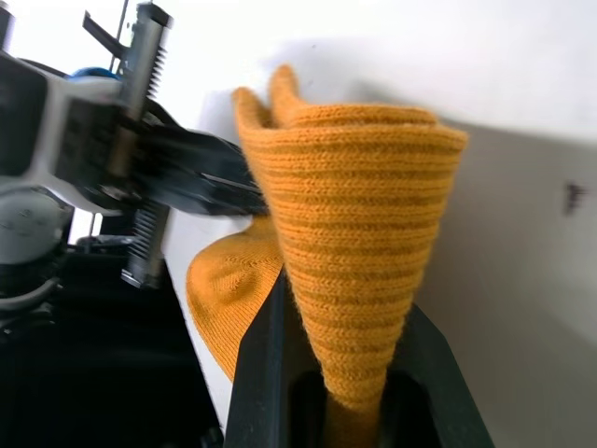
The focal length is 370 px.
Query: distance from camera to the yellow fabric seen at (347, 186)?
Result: 0.053 m
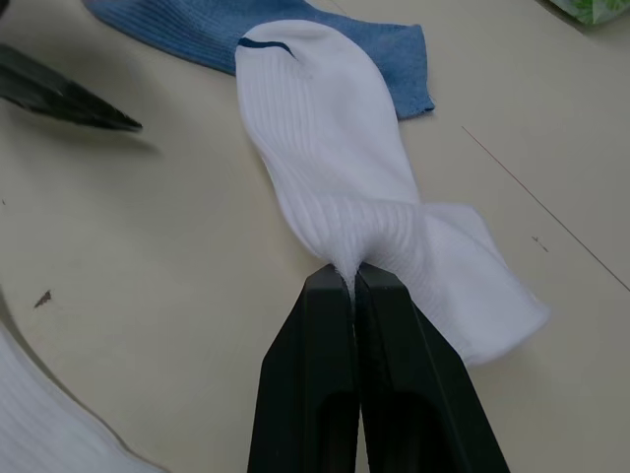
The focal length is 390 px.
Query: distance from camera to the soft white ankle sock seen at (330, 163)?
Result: 0.160 m
